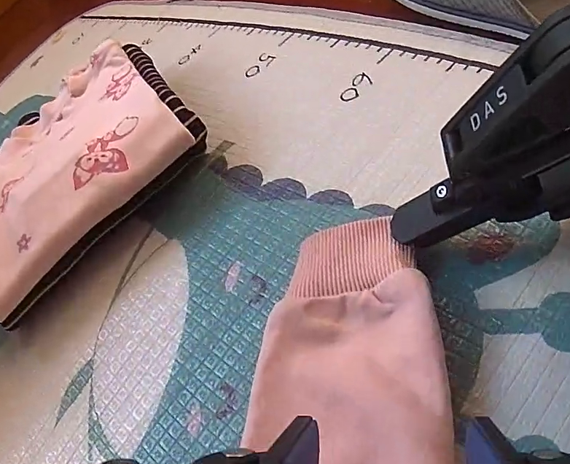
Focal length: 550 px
1. Of the point at <148, 284> and the point at <559, 184>, is the latter farther from the camera? Write 1 for yes and 0 for no.
0
2. How much distance separates the camera from the point at <213, 206>?
around 32.5cm
3. how much deeper in the frame is the point at <79, 47> than the point at <201, 264>
around 33.6cm
4. Let me check the distance from the point at <512, 149> to the point at <148, 284>.
around 22.3cm
5. Tell which is farther away: the point at <111, 70> or the point at <512, 149>.
the point at <111, 70>
6. Distance from the point at <79, 47> to the point at <213, 206>?
around 44.6cm
7. Find the distance between the point at <559, 184> and the point at <201, 264>.
around 19.4cm
